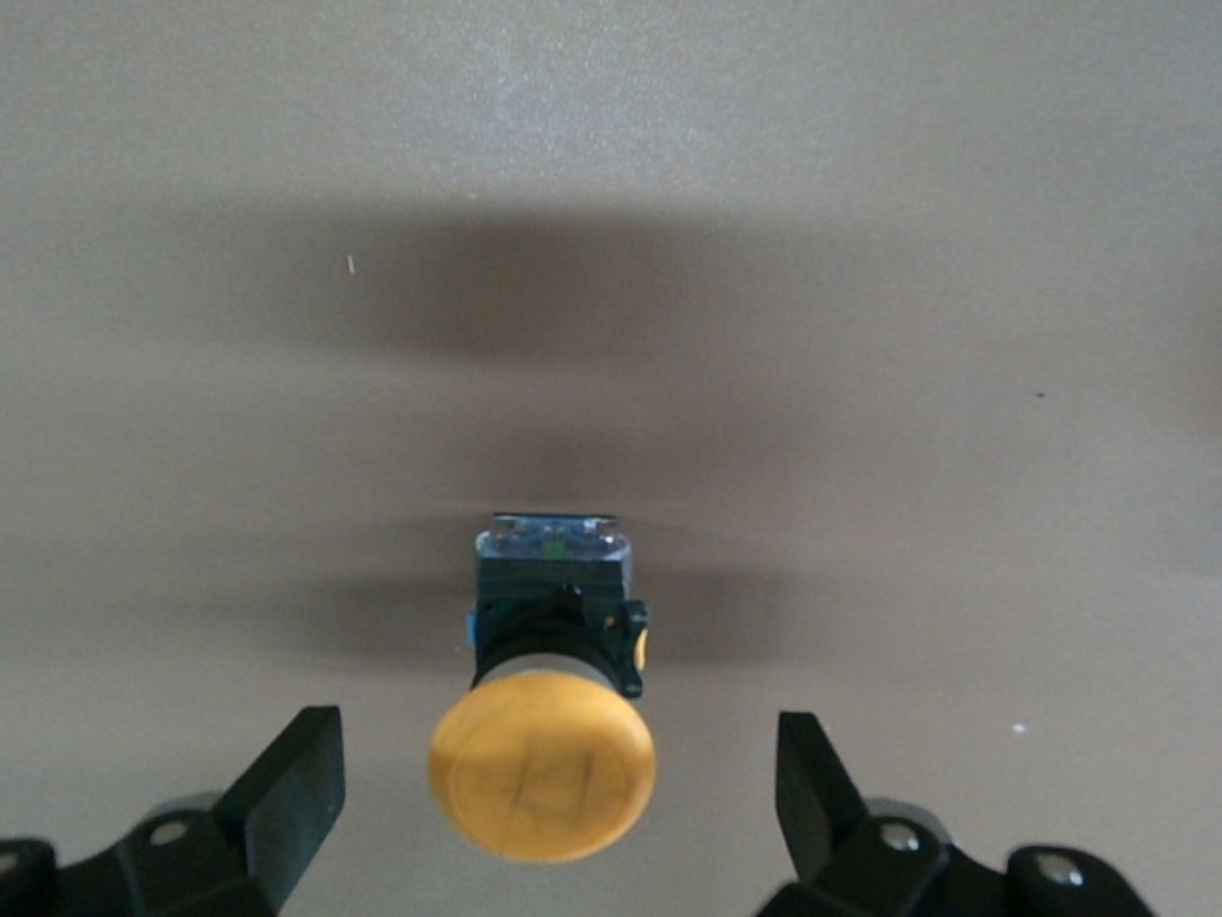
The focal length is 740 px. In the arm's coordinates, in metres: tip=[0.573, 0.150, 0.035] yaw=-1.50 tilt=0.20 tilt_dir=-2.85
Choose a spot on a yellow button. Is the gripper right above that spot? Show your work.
Yellow button: at (541, 759)
Going straight down, the gripper lands at: (567, 730)
Offset right in the image ~ -0.003 m
Offset up in the image ~ 0.025 m, ignoring height (the point only appears below the landing spot because of the viewpoint)
Image right, in the arm's axes = (cos(yaw), sin(yaw)) = (cos(-1.50), sin(-1.50)) = (0.071, -0.997)
Image up, in the arm's axes = (-sin(yaw), cos(yaw)) = (0.997, 0.071)
Move = offset right * image right + offset up * image up = -0.003 * (0.071, -0.997) + 0.025 * (0.997, 0.071) = (0.025, 0.005) m
Goal = tip + move = (0.573, 0.150) + (0.025, 0.005) = (0.598, 0.155) m
Distance to move = sqrt(0.025**2 + 0.005**2) = 0.025 m
Lined up (within 0.02 m)? 0.025 >= 0.02, so no
